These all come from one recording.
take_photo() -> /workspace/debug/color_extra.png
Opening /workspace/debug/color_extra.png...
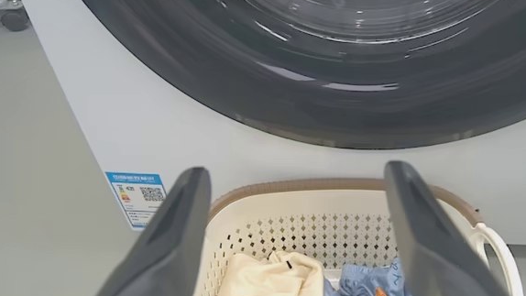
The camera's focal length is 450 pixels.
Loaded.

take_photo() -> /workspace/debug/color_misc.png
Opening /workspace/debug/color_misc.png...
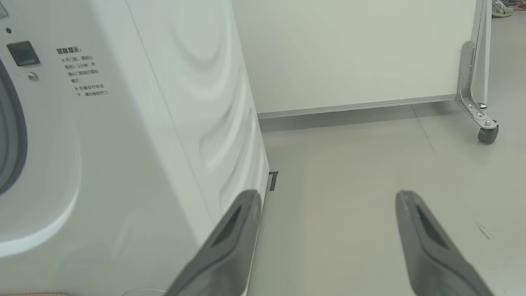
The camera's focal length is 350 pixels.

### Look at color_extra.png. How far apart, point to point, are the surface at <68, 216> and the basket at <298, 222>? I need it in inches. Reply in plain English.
The basket at <298, 222> lies at a distance from the surface at <68, 216> of about 13.8 inches.

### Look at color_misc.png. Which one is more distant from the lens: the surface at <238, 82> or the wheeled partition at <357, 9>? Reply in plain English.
Of the surface at <238, 82> and the wheeled partition at <357, 9>, the more distant from the viewpoint is the wheeled partition at <357, 9>.

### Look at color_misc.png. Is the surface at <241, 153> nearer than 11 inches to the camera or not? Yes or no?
No.

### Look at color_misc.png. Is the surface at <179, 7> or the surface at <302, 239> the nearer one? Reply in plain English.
For the surface at <179, 7> versus the surface at <302, 239>, closer to the camera is the surface at <179, 7>.

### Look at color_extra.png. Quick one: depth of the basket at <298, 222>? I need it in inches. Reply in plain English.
Relative to the camera, the basket at <298, 222> sits at a depth of 20.1 inches.

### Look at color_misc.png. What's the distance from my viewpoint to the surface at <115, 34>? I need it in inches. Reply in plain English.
Relative to the camera, the surface at <115, 34> sits at a depth of 12.8 inches.

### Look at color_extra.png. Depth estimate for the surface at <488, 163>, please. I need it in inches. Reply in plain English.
The surface at <488, 163> lies at roughly 17.7 inches from the camera.

